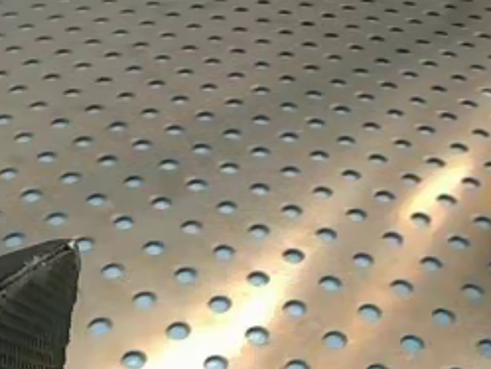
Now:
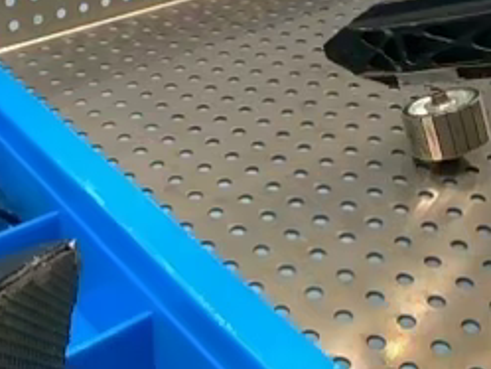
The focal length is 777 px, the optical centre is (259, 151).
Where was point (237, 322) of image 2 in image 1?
out of view
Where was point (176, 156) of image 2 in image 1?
out of view
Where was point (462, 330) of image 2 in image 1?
[289, 313]
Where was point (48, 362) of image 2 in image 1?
on the gripper
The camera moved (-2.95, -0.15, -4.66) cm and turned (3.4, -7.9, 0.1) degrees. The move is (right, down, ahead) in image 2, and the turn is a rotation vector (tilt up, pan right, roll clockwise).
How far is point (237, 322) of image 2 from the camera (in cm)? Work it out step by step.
Same point in image 1: out of view, so can't triangulate
Depth ≈ 17.3 cm
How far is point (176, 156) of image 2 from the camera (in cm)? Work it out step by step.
Same point in image 1: out of view, so can't triangulate
Depth ≈ 34.6 cm
